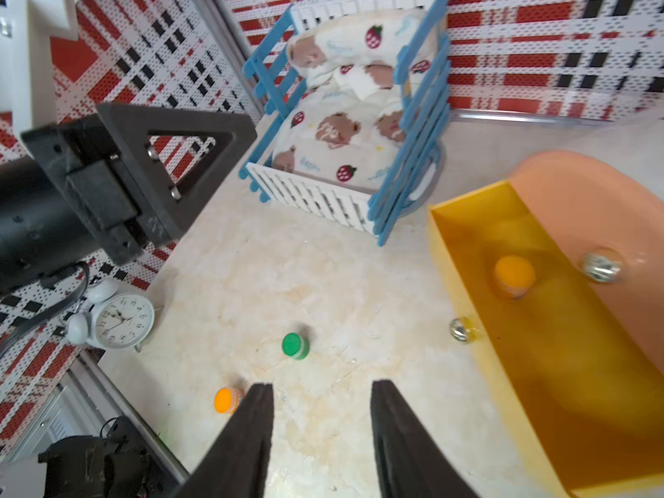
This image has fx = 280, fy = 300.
Operator: Depth of the stowed orange can at (x=514, y=276) from the viewer? Round it.
Robot: 27 cm
Operator: What distance is point (x=122, y=166) from the camera at? Round it.
Robot: 13 cm
Operator: What's the depth of point (x=54, y=256) in this frame? Round it.
Robot: 14 cm
Operator: Range to point (x=438, y=391)? Round it.
Robot: 37 cm
Operator: distance camera point (x=587, y=258)
Round it.
Robot: 19 cm
Operator: Distance of point (x=213, y=284) from camera < 40 cm?
Robot: No
